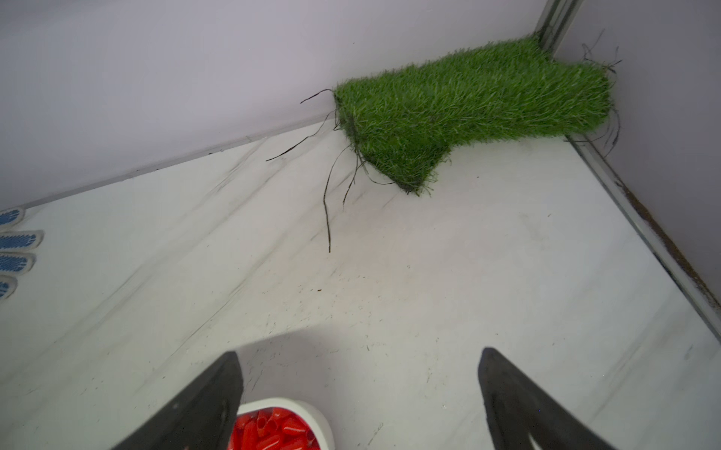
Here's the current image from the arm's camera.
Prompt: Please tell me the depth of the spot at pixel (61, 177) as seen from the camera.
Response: 16.6 inches.

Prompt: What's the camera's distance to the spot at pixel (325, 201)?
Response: 14.1 inches.

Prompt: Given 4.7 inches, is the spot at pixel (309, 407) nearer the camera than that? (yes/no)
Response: No.

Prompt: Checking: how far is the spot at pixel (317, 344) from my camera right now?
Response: 11.3 inches.

